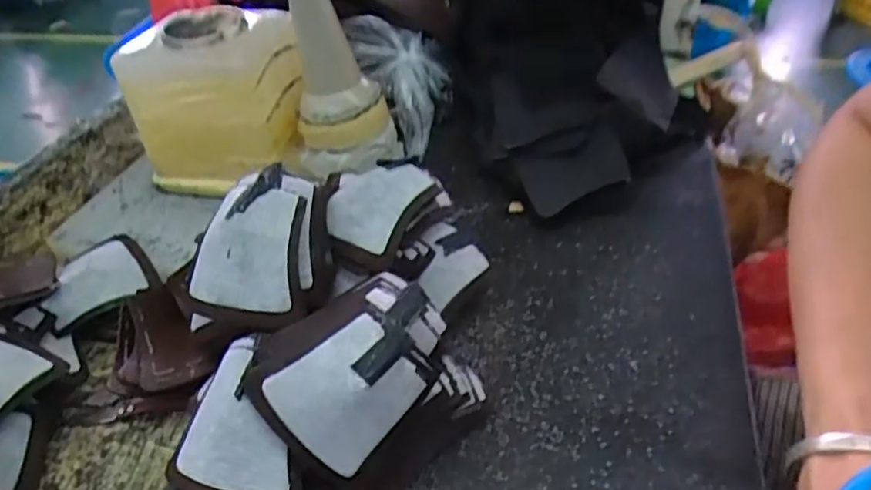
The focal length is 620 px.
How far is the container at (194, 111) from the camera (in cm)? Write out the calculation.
Edges: (110, 64), (301, 64)
True size ≈ 15.7 cm
Size in pixels = 301 − 110 = 191 px
Depth = focal length × true size / size in pixels = 620 × 15.7 / 191 = 51.0 cm
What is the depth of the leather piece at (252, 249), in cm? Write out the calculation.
Edges: (276, 164), (276, 315)
True size ≈ 8.5 cm
Size in pixels = 315 − 164 = 151 px
Depth = focal length × true size / size in pixels = 620 × 8.5 / 151 = 34.9 cm
